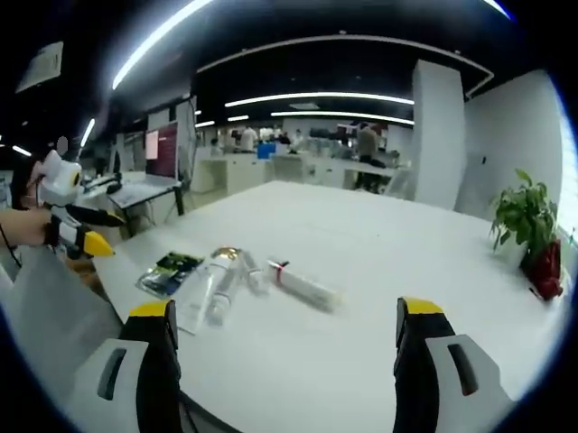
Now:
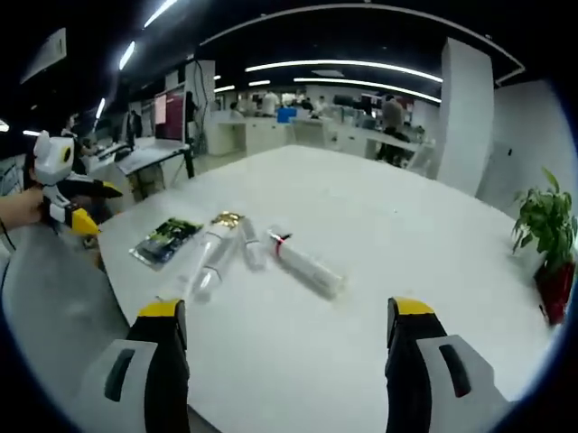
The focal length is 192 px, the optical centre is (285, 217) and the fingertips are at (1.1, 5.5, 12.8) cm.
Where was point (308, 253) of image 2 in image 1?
[306, 277]
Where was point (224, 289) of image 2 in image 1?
[233, 313]
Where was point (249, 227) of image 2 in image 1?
[250, 258]
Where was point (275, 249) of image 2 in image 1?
[276, 275]
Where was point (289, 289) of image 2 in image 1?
[291, 309]
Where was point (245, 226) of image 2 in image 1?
[245, 258]
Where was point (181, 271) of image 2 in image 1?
[191, 300]
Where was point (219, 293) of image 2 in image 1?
[229, 317]
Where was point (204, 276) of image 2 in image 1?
[215, 303]
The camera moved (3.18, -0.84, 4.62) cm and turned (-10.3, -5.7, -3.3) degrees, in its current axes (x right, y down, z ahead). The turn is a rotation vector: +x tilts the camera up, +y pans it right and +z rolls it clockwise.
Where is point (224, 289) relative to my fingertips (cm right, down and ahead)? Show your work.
Same point in image 1: (233, 313)
Lens distortion: large, but it mostly cancels out here
Corrected for the turn = (233, 313) rotated by (10.3, 5.7, 3.3) degrees = (252, 269)
Parallax in x = 252 - 224 = 28 px
Pixels from centre = 252 - 285 = -33 px
Depth = (focal length * move right - pixels from centre * move ahead) / parallax = (192 * 3.18 - (-33) * 4.62) / 28 = (610.56 - (-152.46)) / 28 = 763.02 / 28 = 27.3 cm
Right of the camera ≈ -9.5 cm
Down from the camera ≈ 11.1 cm
Offset = (right, down, depth) - fingertips = (-9.5, 11.1, 27.3) - (1.1, 5.5, 12.8) = (-10.6, 5.6, 14.5) cm
Between the fingers? no
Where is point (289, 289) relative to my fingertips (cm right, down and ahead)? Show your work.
Same point in image 1: (291, 309)
Lens distortion: too large to triangulate
Depth ≈ 28.5 cm
Right of the camera ≈ 0.6 cm
Down from the camera ≈ 11.2 cm
Offset = (right, down, depth) - fingertips = (0.6, 11.2, 28.5) - (1.1, 5.5, 12.8) = (-0.5, 5.7, 15.7) cm
Between the fingers? no
